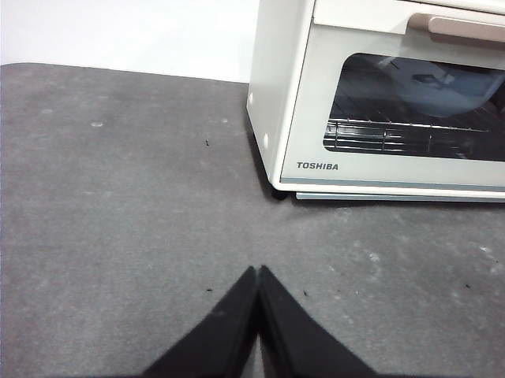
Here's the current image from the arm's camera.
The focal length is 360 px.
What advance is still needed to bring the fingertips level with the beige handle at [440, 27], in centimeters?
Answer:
17.0
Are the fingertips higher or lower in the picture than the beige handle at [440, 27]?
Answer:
lower
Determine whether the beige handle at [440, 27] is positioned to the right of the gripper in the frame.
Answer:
yes
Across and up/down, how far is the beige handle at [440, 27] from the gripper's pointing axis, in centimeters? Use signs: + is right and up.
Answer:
[12.6, 8.9]
